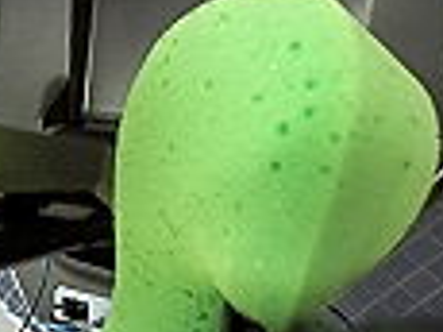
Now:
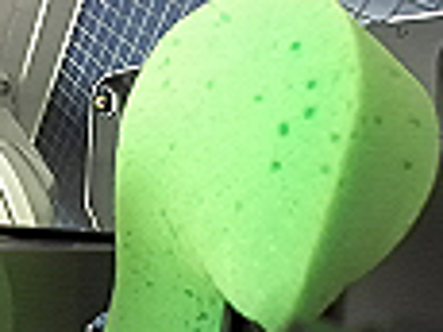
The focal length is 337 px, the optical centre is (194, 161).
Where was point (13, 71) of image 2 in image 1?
out of view
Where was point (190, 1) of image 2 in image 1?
out of view
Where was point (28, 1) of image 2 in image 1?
out of view
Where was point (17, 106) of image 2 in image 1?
out of view
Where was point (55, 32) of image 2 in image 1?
out of view
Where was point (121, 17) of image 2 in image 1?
out of view
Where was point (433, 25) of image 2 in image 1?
out of view
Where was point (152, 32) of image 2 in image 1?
out of view
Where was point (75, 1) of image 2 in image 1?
out of view
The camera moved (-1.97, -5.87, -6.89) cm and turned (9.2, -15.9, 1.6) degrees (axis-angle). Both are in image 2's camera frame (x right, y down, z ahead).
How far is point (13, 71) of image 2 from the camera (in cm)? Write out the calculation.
In image 1: out of view, so can't triangulate
Estimated depth: about 104.5 cm
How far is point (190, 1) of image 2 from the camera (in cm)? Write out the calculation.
In image 1: out of view, so can't triangulate
Estimated depth: about 82.0 cm
